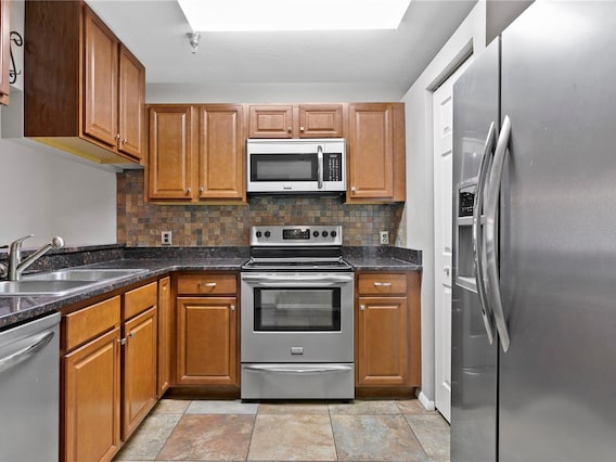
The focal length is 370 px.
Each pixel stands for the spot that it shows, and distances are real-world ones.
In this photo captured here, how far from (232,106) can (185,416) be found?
215 centimetres

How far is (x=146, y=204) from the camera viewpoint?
302 cm

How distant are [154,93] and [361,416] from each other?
280 centimetres

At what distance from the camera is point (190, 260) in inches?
112

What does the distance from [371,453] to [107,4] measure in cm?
267

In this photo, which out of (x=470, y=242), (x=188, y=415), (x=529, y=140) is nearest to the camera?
(x=529, y=140)

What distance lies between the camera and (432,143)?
2.44 m

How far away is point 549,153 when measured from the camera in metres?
0.85

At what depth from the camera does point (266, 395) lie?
245 centimetres

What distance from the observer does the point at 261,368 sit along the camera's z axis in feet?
8.05

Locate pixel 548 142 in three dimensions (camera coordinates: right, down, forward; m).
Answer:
(0.54, -0.20, 0.86)

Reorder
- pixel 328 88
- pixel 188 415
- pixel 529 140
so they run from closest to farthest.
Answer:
pixel 529 140 → pixel 188 415 → pixel 328 88

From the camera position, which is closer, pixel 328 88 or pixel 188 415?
pixel 188 415

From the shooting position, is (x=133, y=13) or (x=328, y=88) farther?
(x=328, y=88)

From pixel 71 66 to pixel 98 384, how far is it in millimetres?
1495

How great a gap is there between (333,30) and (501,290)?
1779 millimetres

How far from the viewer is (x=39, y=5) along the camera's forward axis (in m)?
1.79

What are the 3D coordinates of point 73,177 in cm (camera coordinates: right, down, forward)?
(-177, -41, 275)

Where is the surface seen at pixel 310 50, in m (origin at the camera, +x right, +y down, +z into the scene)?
(0.01, -1.16, 2.40)

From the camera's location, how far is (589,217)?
2.41 feet

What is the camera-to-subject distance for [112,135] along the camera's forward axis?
2122 millimetres

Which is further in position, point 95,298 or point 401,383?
point 401,383

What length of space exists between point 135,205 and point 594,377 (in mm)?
3062
